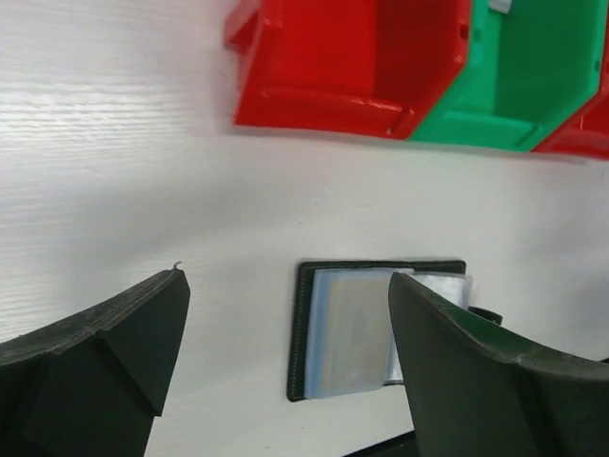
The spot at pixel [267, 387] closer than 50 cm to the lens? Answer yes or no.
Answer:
Yes.
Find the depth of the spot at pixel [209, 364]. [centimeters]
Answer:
Approximately 27.2 cm.
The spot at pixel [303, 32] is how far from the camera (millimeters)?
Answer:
Approximately 267 mm.
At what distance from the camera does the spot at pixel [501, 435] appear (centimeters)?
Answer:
Approximately 6.4 cm.
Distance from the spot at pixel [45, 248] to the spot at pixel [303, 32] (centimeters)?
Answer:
Approximately 20.2 cm.
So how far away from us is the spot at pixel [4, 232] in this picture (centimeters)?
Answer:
Approximately 21.4 cm.
